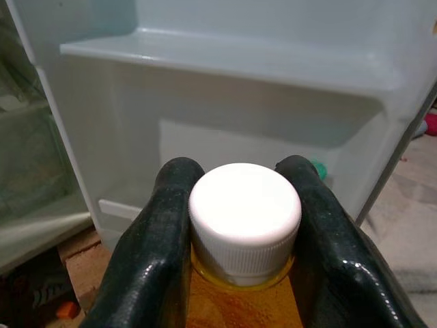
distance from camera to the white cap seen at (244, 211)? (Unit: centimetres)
About 7 centimetres

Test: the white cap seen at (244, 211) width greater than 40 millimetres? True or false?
False

